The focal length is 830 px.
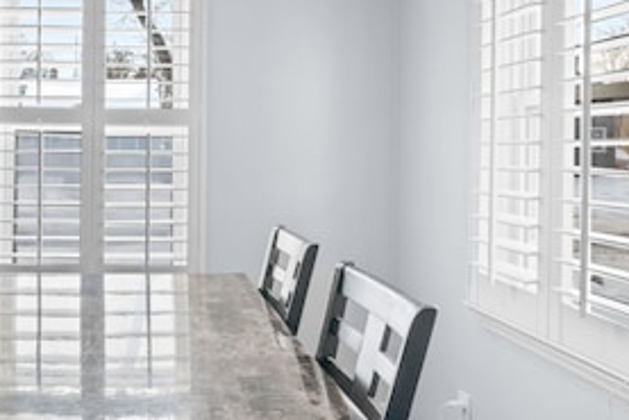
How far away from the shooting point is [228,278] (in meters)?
2.47

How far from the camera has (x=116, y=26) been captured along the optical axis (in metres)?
3.54

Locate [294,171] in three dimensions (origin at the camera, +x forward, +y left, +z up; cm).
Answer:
(375, 10, 18)

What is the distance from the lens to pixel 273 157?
12.2ft

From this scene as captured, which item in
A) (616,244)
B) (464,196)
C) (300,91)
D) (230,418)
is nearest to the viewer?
(230,418)

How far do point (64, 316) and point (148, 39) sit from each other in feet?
6.49

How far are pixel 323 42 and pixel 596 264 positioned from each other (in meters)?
1.89

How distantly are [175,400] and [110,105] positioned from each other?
248 centimetres

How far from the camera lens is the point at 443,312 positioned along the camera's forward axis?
3314 mm

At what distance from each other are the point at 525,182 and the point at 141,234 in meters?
1.73

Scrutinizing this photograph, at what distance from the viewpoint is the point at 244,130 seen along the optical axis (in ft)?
12.1

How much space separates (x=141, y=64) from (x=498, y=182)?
1.66 meters

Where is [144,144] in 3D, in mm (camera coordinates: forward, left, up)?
(3612, 761, 293)

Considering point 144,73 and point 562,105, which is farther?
point 144,73

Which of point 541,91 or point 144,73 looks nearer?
point 541,91

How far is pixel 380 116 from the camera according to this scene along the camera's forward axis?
3802mm

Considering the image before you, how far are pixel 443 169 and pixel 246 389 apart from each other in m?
2.05

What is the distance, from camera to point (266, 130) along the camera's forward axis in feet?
12.2

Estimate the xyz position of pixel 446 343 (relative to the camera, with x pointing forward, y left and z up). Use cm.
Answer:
(328, -47, -50)

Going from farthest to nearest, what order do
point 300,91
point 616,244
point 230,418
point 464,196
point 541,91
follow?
point 300,91, point 464,196, point 541,91, point 616,244, point 230,418

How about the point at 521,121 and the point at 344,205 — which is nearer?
the point at 521,121

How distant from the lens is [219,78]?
3.65 meters

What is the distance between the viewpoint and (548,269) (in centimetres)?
244
